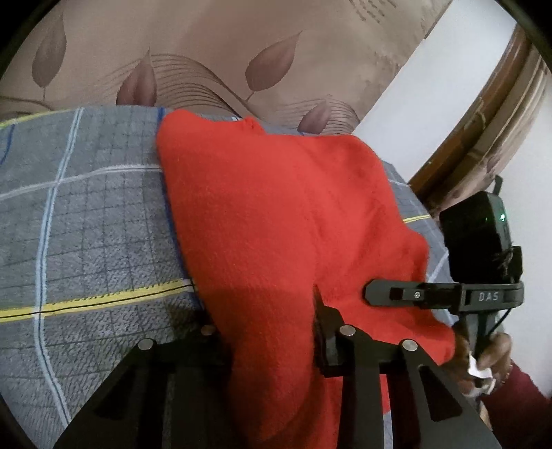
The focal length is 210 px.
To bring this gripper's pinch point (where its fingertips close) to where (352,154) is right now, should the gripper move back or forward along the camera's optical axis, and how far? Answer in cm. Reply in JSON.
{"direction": "forward", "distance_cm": 6.1}

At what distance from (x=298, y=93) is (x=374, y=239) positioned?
238 mm

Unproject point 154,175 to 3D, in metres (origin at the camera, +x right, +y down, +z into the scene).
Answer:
(-0.101, -0.048, 0.150)

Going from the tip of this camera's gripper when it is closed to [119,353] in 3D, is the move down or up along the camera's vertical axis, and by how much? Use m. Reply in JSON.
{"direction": "down", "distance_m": 0.026}

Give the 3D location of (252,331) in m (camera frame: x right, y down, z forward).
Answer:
(-0.009, 0.038, 0.075)

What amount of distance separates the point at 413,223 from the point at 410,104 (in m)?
0.283

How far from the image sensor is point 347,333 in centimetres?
7.5

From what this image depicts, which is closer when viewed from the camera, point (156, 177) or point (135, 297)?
point (135, 297)

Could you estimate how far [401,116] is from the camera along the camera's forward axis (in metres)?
0.382

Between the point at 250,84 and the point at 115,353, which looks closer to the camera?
the point at 115,353

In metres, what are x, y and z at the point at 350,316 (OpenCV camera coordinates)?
(0.050, 0.056, 0.130)

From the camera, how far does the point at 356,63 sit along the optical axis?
23.2 centimetres

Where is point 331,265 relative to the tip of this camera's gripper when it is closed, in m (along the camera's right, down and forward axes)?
(0.035, -0.014, 0.000)

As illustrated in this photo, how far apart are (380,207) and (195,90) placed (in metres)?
0.242

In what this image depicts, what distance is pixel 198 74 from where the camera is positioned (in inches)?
7.21

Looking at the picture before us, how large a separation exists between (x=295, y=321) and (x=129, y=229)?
11.7cm

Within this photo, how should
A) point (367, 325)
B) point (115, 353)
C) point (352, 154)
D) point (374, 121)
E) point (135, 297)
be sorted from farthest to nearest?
point (374, 121) > point (352, 154) > point (367, 325) > point (135, 297) > point (115, 353)

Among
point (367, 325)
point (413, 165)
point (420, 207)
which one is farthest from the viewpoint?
point (413, 165)

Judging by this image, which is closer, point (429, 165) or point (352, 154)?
point (352, 154)

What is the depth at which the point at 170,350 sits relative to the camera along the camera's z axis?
0.064m

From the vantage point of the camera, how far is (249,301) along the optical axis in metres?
0.081

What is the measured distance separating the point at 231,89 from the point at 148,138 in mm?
123

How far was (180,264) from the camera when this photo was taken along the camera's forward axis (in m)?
0.122

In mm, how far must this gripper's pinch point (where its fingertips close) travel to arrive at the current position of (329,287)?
35

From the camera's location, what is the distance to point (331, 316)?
88 millimetres

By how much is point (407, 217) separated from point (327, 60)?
308 mm

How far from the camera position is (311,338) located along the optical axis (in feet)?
0.256
